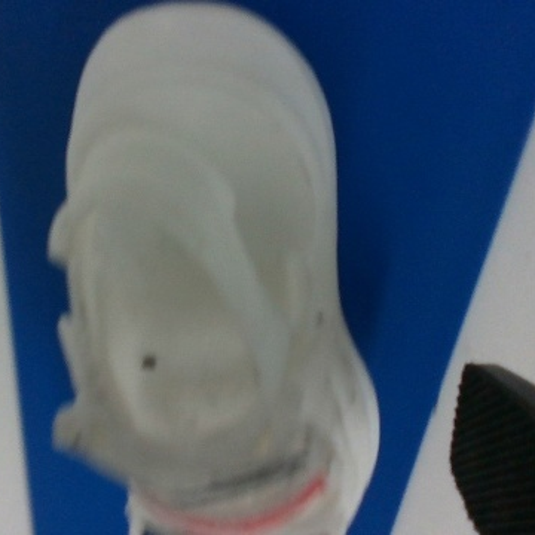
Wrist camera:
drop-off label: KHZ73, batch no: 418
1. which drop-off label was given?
KHZ73
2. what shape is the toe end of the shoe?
rounded
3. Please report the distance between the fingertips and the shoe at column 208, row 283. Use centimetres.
3.1 cm.
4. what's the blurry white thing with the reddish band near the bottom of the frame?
It's a white shoe, seen from above.
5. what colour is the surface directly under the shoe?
It's blue.
